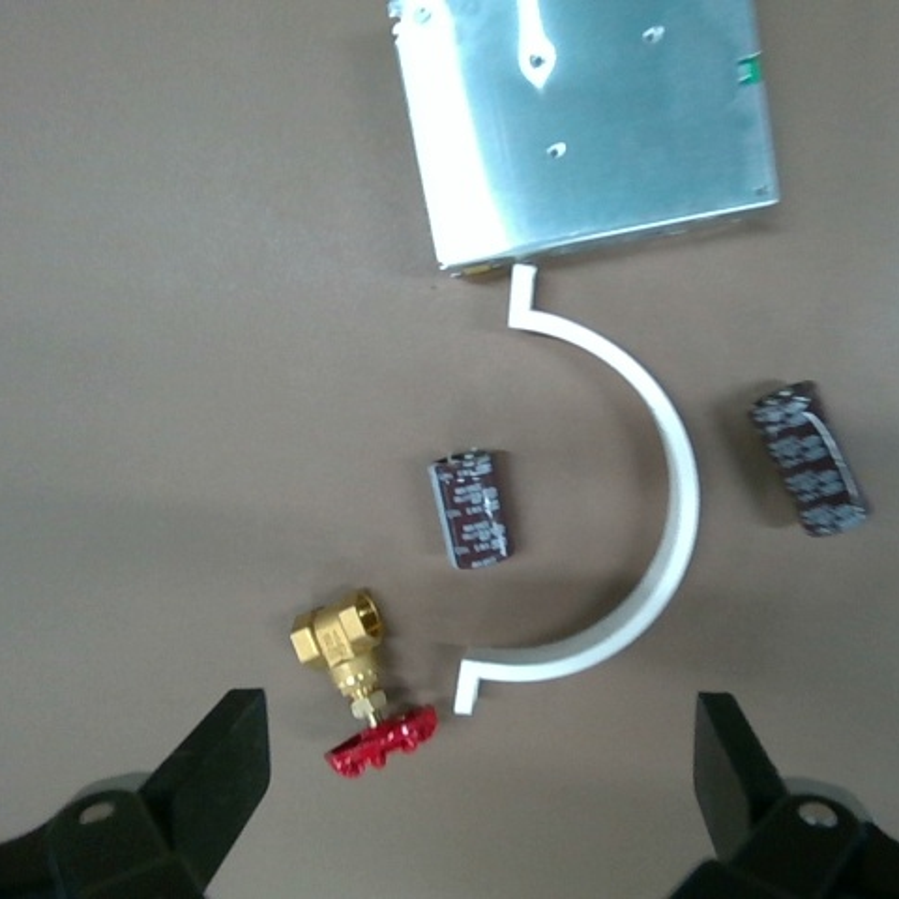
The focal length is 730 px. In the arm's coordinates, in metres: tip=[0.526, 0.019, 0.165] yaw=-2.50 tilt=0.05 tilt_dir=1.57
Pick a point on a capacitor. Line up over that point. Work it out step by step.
Capacitor: pixel (476, 512)
Where the gripper would land: (512, 556)
Gap right in the picture ≈ -0.014 m
Gap up in the picture ≈ 0.022 m
Picture right, in the arm's axes = (cos(yaw), sin(yaw)) = (cos(-2.50), sin(-2.50)) = (-0.801, -0.598)
Picture up, in the arm's axes = (-sin(yaw), cos(yaw)) = (0.598, -0.801)
Move = gap right × picture right + gap up × picture up = -0.014 × (-0.801, -0.598) + 0.022 × (0.598, -0.801) = (0.024, -0.009) m
Goal = tip + move = (0.526, 0.019) + (0.024, -0.009) = (0.550, 0.010) m
Length of the move = √(0.024² + (-0.009)²) = 0.026 m
Lined up already (within 0.02 m)? 0.026 ≥ 0.02, so no
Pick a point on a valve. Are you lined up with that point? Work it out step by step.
Valve: pixel (356, 680)
Where the gripper would land: (512, 556)
Gap right in the picture ≈ -0.070 m
Gap up in the picture ≈ -0.055 m
Picture right, in the arm's axes = (cos(yaw), sin(yaw)) = (cos(-2.50), sin(-2.50)) = (-0.801, -0.598)
Picture up, in the arm's axes = (-sin(yaw), cos(yaw)) = (0.598, -0.801)
Move = gap right × picture right + gap up × picture up = -0.070 × (-0.801, -0.598) + (-0.055) × (0.598, -0.801) = (0.023, 0.086) m
Goal = tip + move = (0.526, 0.019) + (0.023, 0.086) = (0.549, 0.105) m
Length of the move = √(0.023² + 0.086²) = 0.089 m
Lined up (within 0.02 m)? 0.089 ≥ 0.02, so no
